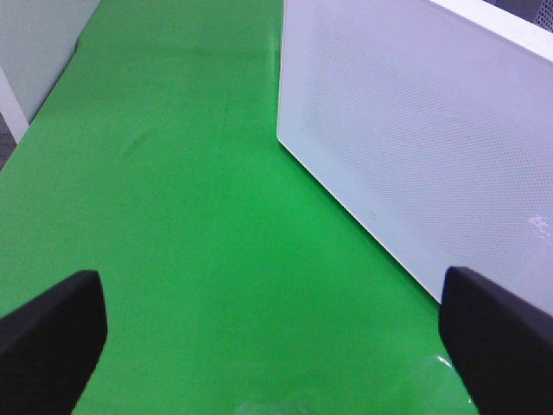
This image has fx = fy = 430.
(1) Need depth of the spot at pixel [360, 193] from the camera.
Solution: The distance from the camera to the spot at pixel [360, 193] is 42.0 centimetres.
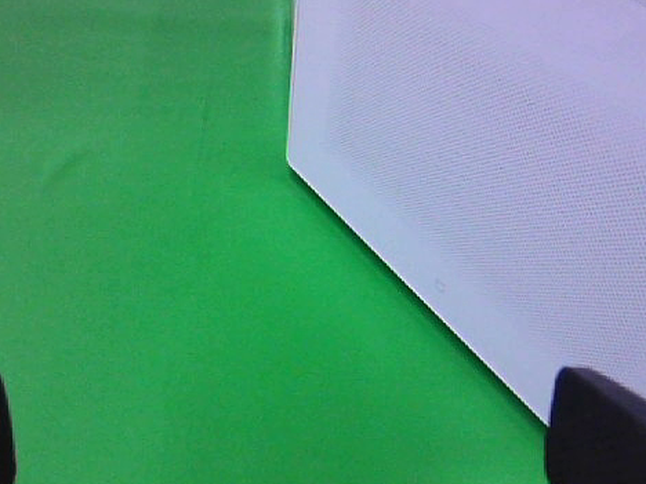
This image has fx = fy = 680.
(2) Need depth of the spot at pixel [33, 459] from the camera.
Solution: The distance from the camera to the spot at pixel [33, 459] is 35.8 centimetres.
